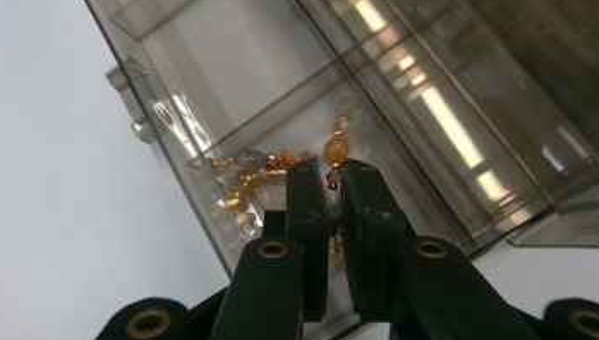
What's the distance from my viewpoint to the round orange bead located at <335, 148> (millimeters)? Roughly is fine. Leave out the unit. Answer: 131
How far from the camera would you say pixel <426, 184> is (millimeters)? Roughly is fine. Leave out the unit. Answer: 130
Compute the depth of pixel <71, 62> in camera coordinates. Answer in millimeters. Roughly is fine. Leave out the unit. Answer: 173
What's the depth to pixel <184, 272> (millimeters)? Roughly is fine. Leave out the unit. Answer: 143
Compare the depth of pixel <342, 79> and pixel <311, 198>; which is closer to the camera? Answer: pixel <311, 198>
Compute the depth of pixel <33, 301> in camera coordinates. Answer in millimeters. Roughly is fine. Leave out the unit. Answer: 154
